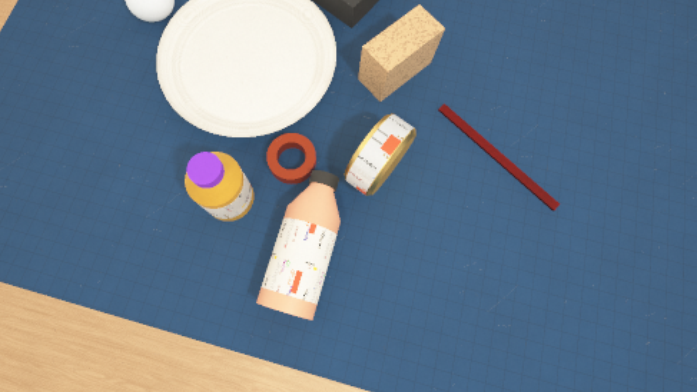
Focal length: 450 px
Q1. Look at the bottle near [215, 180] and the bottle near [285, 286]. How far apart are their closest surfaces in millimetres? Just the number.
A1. 42

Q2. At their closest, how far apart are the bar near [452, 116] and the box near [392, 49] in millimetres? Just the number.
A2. 50

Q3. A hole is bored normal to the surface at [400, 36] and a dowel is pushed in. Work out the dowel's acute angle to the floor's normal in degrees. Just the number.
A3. 0

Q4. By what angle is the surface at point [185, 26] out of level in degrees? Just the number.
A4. 30

